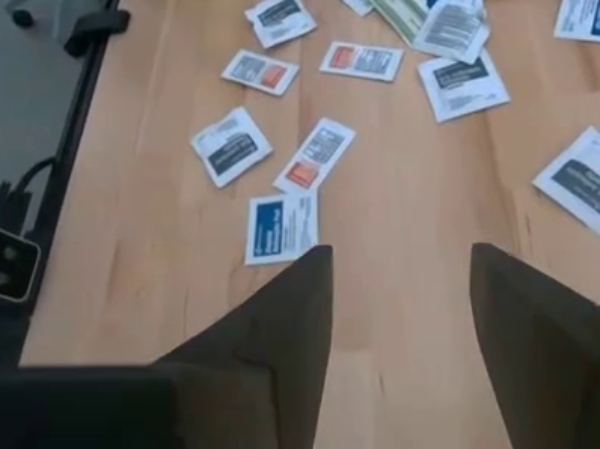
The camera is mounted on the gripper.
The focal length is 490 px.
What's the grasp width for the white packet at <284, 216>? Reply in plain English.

In reality, the white packet at <284, 216> is 49 mm wide.

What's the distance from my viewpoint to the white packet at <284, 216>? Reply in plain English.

The depth of the white packet at <284, 216> is 335 mm.

